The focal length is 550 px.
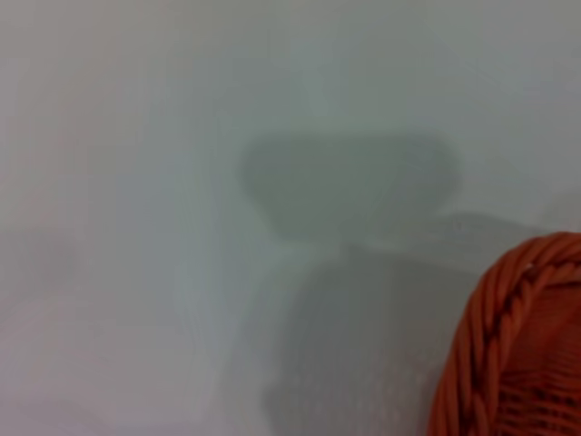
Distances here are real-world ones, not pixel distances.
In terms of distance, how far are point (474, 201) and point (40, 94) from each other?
0.217 metres

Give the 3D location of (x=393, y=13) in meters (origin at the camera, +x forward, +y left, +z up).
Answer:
(0.280, -0.055, 0.104)

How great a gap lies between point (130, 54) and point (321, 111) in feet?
0.338

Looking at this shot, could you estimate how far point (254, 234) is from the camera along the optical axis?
0.826 ft

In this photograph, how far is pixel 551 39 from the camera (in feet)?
0.887

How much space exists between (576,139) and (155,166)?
0.195 m

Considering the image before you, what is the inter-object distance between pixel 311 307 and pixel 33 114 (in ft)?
0.551

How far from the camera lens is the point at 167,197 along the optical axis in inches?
10.22

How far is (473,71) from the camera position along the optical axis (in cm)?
26.8

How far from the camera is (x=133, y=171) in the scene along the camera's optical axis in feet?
0.868

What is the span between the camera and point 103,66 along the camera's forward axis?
28.3 cm

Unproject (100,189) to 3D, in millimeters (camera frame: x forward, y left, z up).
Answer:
(263, 87, 15)

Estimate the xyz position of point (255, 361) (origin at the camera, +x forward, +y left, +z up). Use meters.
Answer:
(0.237, 0.012, -0.061)

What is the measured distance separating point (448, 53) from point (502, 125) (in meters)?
0.045

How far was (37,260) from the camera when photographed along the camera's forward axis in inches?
10.03

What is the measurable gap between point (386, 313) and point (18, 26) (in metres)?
0.239

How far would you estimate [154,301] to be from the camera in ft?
0.806

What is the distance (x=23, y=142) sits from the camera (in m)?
0.273
